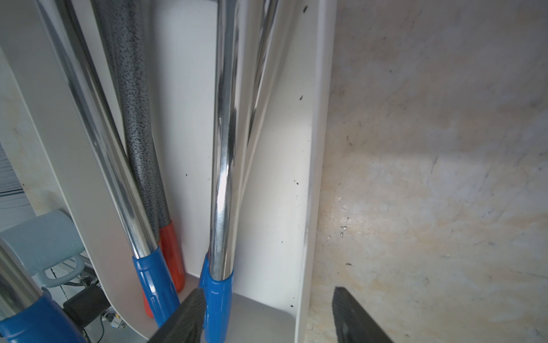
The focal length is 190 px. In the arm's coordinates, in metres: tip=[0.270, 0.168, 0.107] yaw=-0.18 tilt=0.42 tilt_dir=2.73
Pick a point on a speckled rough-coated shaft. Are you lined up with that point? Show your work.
Speckled rough-coated shaft: at (118, 15)
Spot straight below the gripper: (313, 202)
Error right in the picture ≈ -0.146 m
Error up in the picture ≈ 0.135 m
Picture right, in the arm's axes = (cos(yaw), sin(yaw)) = (cos(-0.18), sin(-0.18)) = (0.984, -0.179)
Picture up, in the arm's axes = (-sin(yaw), cos(yaw)) = (0.179, 0.984)
Move = error right * picture right + error up * picture up = -0.146 * (0.984, -0.179) + 0.135 * (0.179, 0.984) = (-0.119, 0.159) m
Target = tip + move = (0.270, 0.168) + (-0.119, 0.159) = (0.151, 0.327) m
Length of the move = sqrt((-0.119)^2 + 0.159^2) = 0.199 m
Lined up (within 0.02 m)? 0.199 >= 0.02, so no
